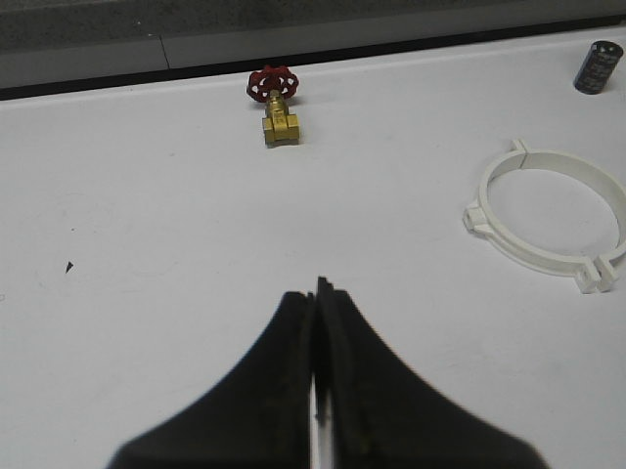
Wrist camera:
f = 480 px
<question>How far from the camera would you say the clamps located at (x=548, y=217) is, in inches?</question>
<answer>About 16.1 in.</answer>
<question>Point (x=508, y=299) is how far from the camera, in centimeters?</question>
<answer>Roughly 36.3 cm from the viewpoint.</answer>
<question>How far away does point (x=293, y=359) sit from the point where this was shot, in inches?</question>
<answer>It's 3.4 in away.</answer>
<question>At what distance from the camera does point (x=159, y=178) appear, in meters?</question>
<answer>0.443 m, roughly.</answer>
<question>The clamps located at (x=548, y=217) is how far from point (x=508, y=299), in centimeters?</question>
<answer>9.4 cm</answer>
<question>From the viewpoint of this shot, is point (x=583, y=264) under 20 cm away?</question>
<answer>no</answer>
